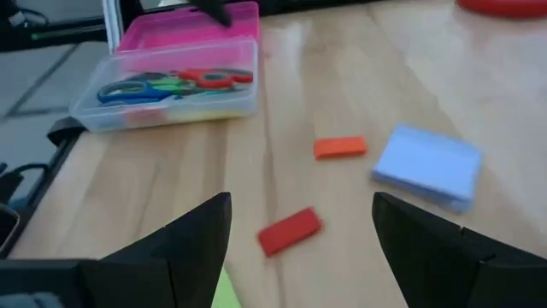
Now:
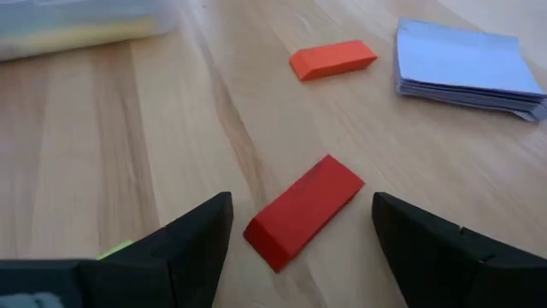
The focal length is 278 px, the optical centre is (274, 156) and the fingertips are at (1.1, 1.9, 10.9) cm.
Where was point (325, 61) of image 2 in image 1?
[331, 148]
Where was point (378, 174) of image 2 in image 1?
[337, 224]
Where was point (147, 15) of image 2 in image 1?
[239, 108]
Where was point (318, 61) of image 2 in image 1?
[328, 148]
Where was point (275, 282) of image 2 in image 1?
[265, 261]
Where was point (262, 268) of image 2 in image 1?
[260, 253]
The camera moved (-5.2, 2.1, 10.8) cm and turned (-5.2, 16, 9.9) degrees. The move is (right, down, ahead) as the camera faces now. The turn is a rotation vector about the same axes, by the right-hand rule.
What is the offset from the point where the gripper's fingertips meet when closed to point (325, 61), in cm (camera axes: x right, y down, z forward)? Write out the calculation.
In image 1: (331, 148)
Lens distortion: small
Without the rotation = (331, 148) rotated by (5.2, -16, -9.9) degrees = (249, 120)
Shift in x = 249 - 325 = -76 px
Pixels from centre = 249 - 274 = -25 px
Depth = (focal length * move right - pixels from centre * move ahead) / shift = (278 * (-5.2) - (-25) * 10.8) / (-76) = (-1445.6 - (-270)) / (-76) = -1175.6 / (-76) = 15.5 cm
Right of the camera = (x - centre x) * depth / focal length = (325 - 274) * 15.5 / 278 = 2.8 cm
Down from the camera = (y - centre y) * depth / focal length = (61 - 156) * 15.5 / 278 = -5.3 cm
Offset = (right, down, depth) - fingertips = (2.8, -5.3, 15.5) - (1.1, 1.9, 10.9) = (1.7, -7.2, 4.6) cm
Would closing now pinch that exact spot? no
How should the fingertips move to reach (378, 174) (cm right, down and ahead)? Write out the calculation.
In image 1: (337, 224)
Lens distortion: small
Without the rotation = (337, 224) rotated by (5.2, -16, -9.9) degrees = (266, 192)
Shift in x = 266 - 378 = -112 px
Pixels from centre = 266 - 274 = -8 px
Depth = (focal length * move right - pixels from centre * move ahead) / shift = (278 * (-5.2) - (-8) * 10.8) / (-112) = (-1445.6 - (-86.4)) / (-112) = -1359.2 / (-112) = 12.1 cm
Right of the camera = (x - centre x) * depth / focal length = (378 - 274) * 12.1 / 278 = 4.5 cm
Down from the camera = (y - centre y) * depth / focal length = (174 - 156) * 12.1 / 278 = 0.8 cm
Offset = (right, down, depth) - fingertips = (4.5, 0.8, 12.1) - (1.1, 1.9, 10.9) = (3.4, -1.1, 1.2) cm
Would closing now pinch that exact spot? maybe
